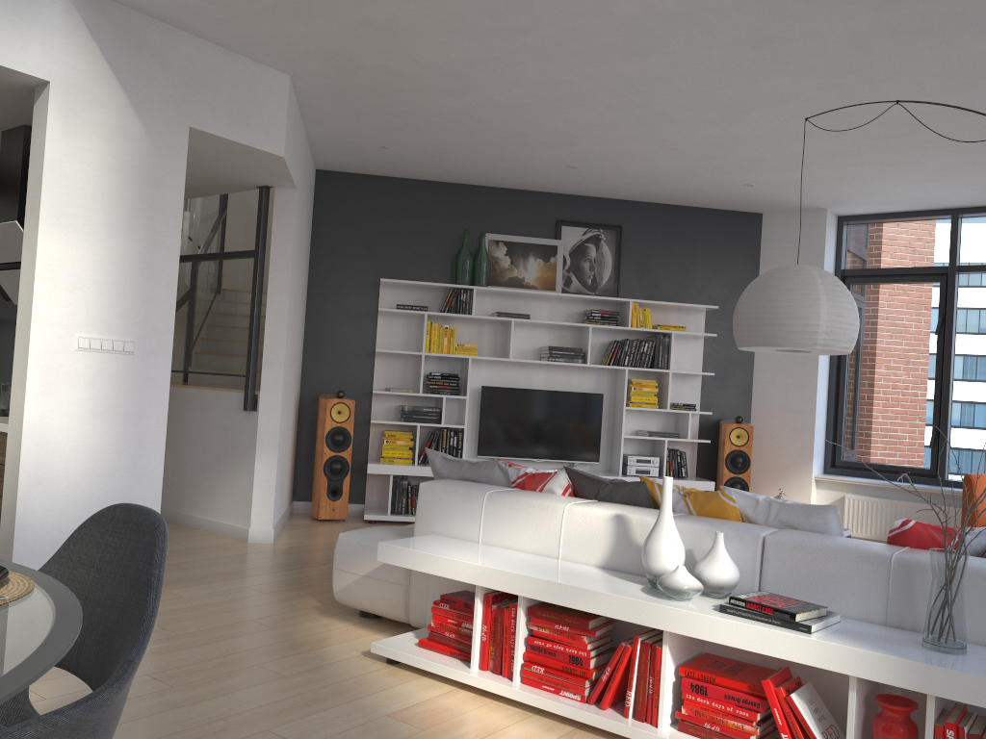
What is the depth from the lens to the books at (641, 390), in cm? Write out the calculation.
Opposite edges: (629, 389), (658, 391)
Physical span across the view ≈ 26.4 cm
Span in pixels = √((658 - 629)² + (391 - 389)²) = 29 px
Focal length ≈ 850 px
Distance = focal length · physical span / span in pixels = 850 · 26.4 / 29 = 773.8 cm
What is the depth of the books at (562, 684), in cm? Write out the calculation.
Opposite edges: (521, 676), (592, 689)
Physical span across the view ≈ 26.8 cm
Span in pixels = √((592 - 521)² + (689 - 676)²) = 72 px
Distance = focal length · physical span / span in pixels = 850 · 26.8 / 72 = 316.4 cm
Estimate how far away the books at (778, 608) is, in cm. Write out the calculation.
Opposite edges: (732, 594), (820, 617)
Physical span across the view ≈ 29.1 cm
Span in pixels = √((820 - 732)² + (617 - 594)²) = 91 px
Distance = focal length · physical span / span in pixels = 850 · 29.1 / 91 = 271.8 cm
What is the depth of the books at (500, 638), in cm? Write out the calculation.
Opposite edges: (502, 602), (494, 674)
Physical span across the view ≈ 28.3 cm
Span in pixels = √((502 - 494)² + (674 - 602)²) = 72 px
Distance = focal length · physical span / span in pixels = 850 · 28.3 / 72 = 334.1 cm
